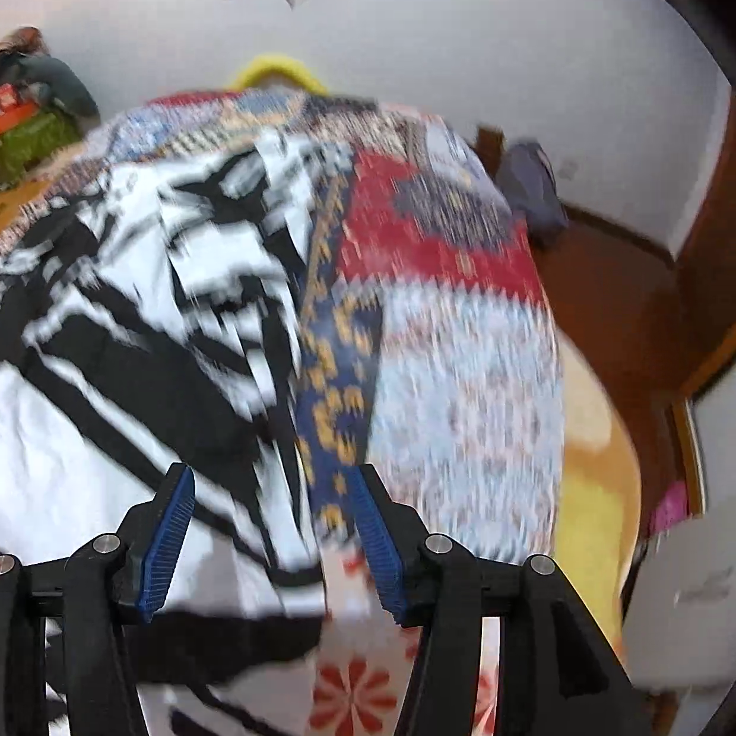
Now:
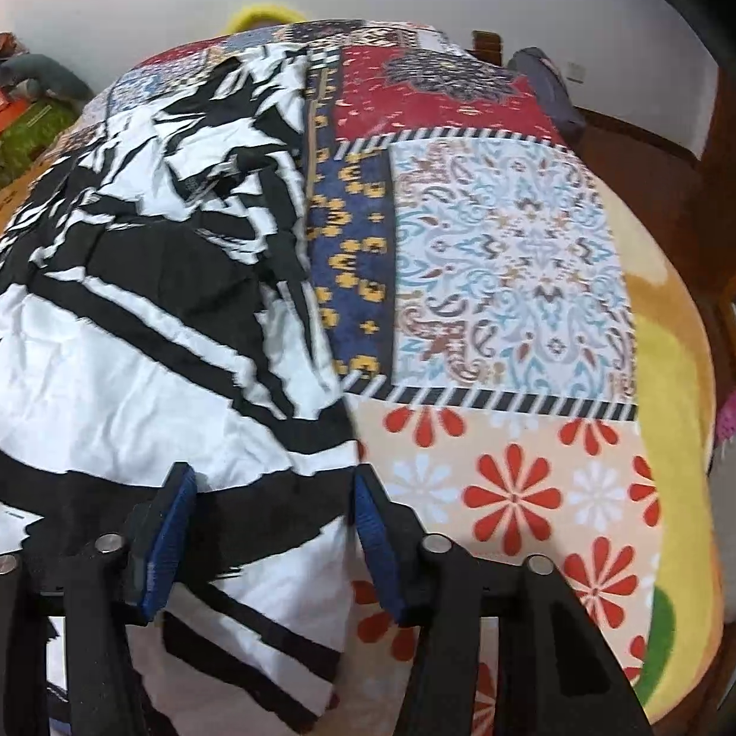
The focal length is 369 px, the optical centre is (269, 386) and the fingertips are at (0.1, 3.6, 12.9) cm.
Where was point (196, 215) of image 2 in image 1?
[195, 336]
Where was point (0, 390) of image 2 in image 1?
[2, 492]
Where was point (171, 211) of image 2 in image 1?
[171, 323]
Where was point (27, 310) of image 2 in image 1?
[24, 401]
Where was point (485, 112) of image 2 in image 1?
[479, 264]
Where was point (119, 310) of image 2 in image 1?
[122, 438]
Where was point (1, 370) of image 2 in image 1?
[2, 470]
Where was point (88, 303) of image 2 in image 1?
[90, 420]
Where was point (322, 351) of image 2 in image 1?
[305, 511]
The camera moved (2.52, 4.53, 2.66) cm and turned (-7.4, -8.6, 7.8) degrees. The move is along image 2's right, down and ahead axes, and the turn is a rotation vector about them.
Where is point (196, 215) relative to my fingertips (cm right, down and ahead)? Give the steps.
Same point in image 1: (195, 336)
Lens distortion: too large to triangulate
Depth by eye ≈ 19.1 cm
Right of the camera ≈ -4.2 cm
Down from the camera ≈ -9.7 cm
Offset = (right, down, depth) − fingertips = (-4.2, -9.7, 19.1) − (0.1, 3.6, 12.9) = (-4.3, -13.3, 6.2) cm
Between the fingers? no
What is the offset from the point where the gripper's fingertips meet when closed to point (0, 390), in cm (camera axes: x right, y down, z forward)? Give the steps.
Same point in image 1: (2, 492)
Lens distortion: noticeable, but triangulation still works here
With the camera's turn undone = (2, 492) rotated by (7.4, 8.6, -7.8) degrees = (97, 463)
Parallax in x = 97 − 0 = 97 px
Pixels from centre = 97 − 269 = -172 px
Depth = (focal length × move right − pixels from centre × move ahead) / parallax = (369 × 2.52 − (-172) × 2.66) / 97 = (929.88 − (-457.52)) / 97 = 1387.4 / 97 = 14.3 cm
Right of the camera ≈ -13.0 cm
Down from the camera ≈ 0.2 cm
Offset = (right, down, depth) − fingertips = (-13.0, 0.2, 14.3) − (0.1, 3.6, 12.9) = (-13.1, -3.4, 1.4) cm
Between the fingers? no
